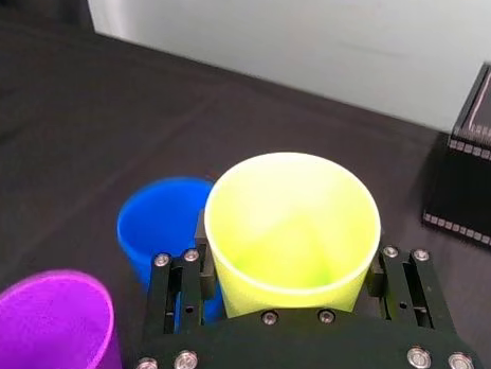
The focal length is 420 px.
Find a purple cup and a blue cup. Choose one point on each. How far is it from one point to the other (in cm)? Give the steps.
Purple cup: at (46, 332), depth ≈ 21.8 cm
Blue cup: at (158, 217), depth ≈ 26.8 cm
Offset in the image plane ≈ 7.0 cm
Depth offset = 26.8 − 21.8 = 5.0 cm
Distance = √(offset in the image plane² + depth offset²) = √(7.0² + 5.0²) = 8.6 cm
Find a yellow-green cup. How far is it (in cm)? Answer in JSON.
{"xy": [292, 223], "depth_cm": 18.6}
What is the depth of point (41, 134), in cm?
44.3
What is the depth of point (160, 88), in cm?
52.1
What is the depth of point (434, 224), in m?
0.330
